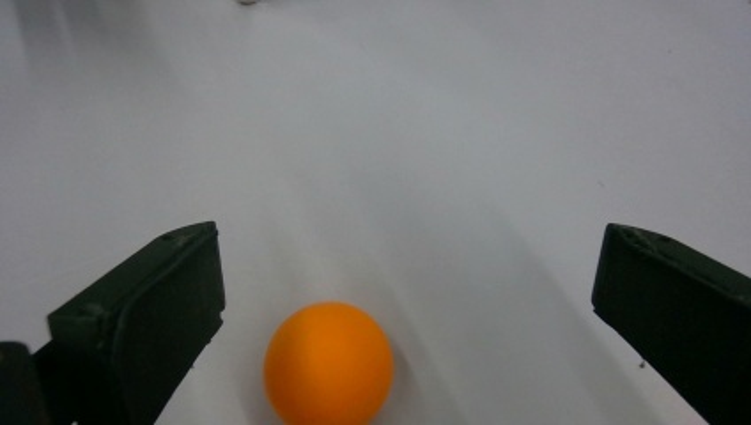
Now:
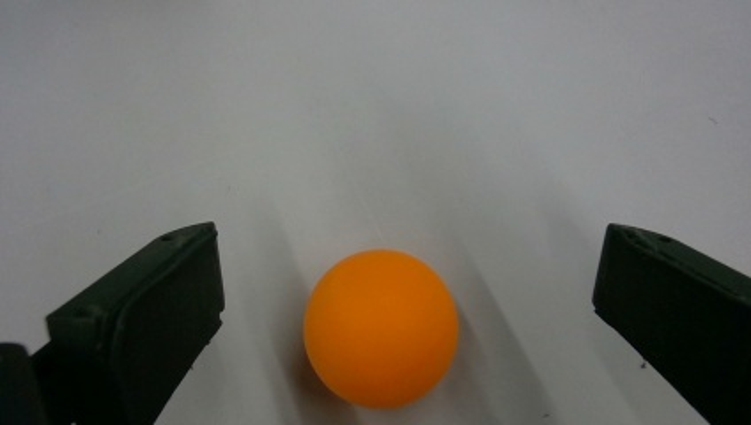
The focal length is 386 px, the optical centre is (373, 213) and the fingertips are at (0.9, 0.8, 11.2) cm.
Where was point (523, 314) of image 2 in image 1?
[455, 351]
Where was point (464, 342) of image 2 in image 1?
[400, 379]
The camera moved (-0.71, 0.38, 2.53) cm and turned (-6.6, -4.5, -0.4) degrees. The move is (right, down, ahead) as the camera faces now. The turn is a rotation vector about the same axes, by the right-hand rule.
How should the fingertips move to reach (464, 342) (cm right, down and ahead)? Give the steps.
Match in image 1: (400, 379)
Lens distortion: small
With the camera's turn undone = (400, 379) rotated by (6.6, 4.5, 0.4) degrees = (428, 330)
Parallax in x = 428 − 464 = -36 px
Pixels from centre = 428 − 373 = 55 px
Depth = (focal length × move right − pixels from centre × move ahead) ÷ parallax = (386 × (-0.71) − 55 × 2.53) ÷ (-36) = (-274.06 − 139.15) ÷ (-36) = -413.21 ÷ (-36) = 11.5 cm
Right of the camera = (x − centre x) × depth ÷ focal length = (464 − 373) × 11.5 ÷ 386 = 2.7 cm
Down from the camera = (y − centre y) × depth ÷ focal length = (342 − 213) × 11.5 ÷ 386 = 3.8 cm
Offset = (right, down, depth) − fingertips = (2.7, 3.8, 11.5) − (0.9, 0.8, 11.2) = (1.8, 3.0, 0.3) cm
Is that point where the fingertips would close? no
